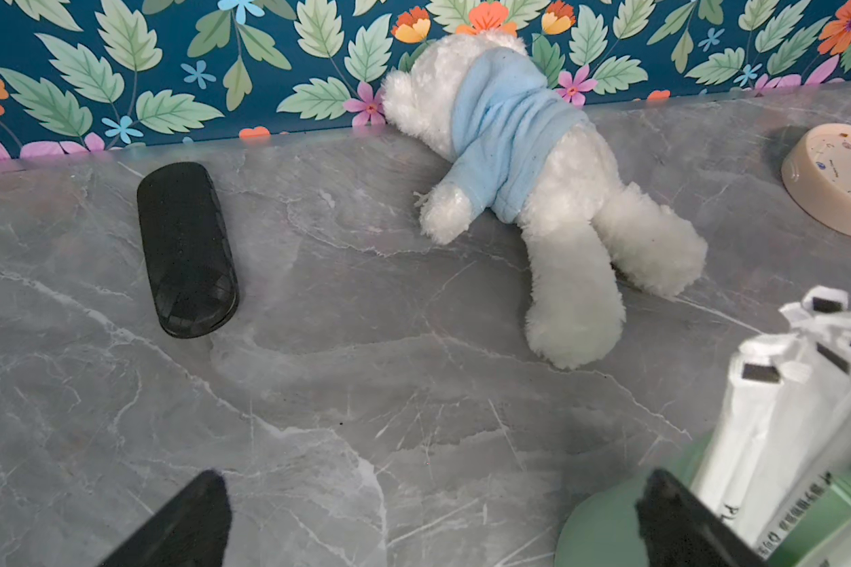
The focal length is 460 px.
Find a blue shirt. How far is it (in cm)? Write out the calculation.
Location: (511, 117)
Edge pixels: (459, 187), (543, 74)
Size in the image = sqrt((543 - 459)**2 + (187 - 74)**2) = 141 px
Real size ~ 11.7 cm
Depth = focal length * real size / size in the image = 460 * 11.7 / 141 = 38.2 cm
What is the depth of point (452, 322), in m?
0.381
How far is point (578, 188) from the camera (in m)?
0.353
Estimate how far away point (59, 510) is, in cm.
28.7
